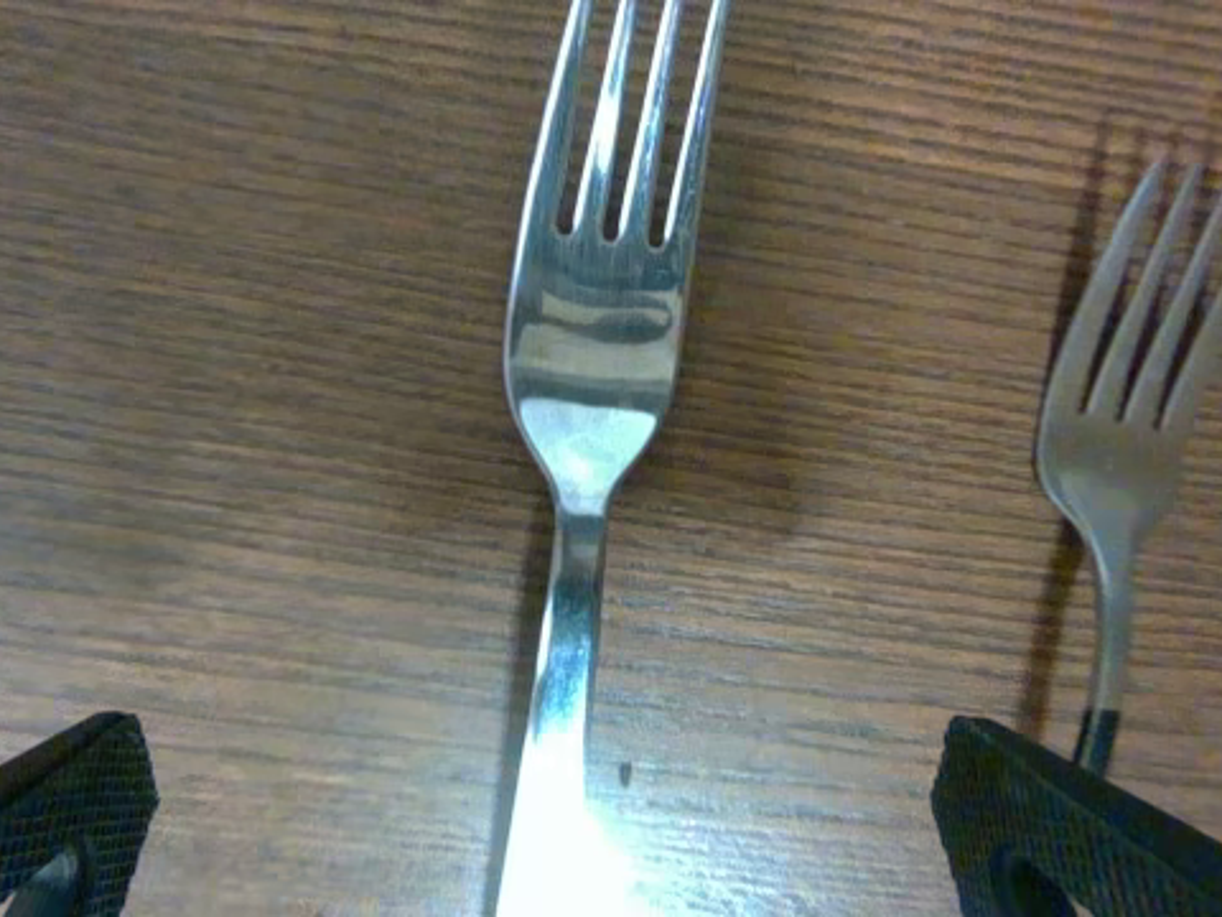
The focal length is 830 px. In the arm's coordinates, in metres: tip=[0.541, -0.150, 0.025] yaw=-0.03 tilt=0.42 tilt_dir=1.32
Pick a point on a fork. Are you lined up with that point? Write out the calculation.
Fork: pixel (1111, 441)
Spot straight below the gripper: (514, 678)
Offset right in the image ≈ 0.095 m
Offset up in the image ≈ 0.038 m
Image right, in the arm's axes = (cos(yaw), sin(yaw)) = (cos(-0.03), sin(-0.03)) = (1.000, -0.030)
Image up, in the arm's axes = (-sin(yaw), cos(yaw)) = (0.030, 1.000)
Move = offset right · image right + offset up · image up = 0.095 · (1.000, -0.030) + 0.038 · (0.030, 1.000) = (0.096, 0.035) m
Goal = tip + move = (0.541, -0.150) + (0.096, 0.035) = (0.637, -0.115) m
Distance to move = √(0.096² + 0.035²) = 0.102 m
Lined up (within 0.02 m)? 0.102 ≥ 0.02, so no
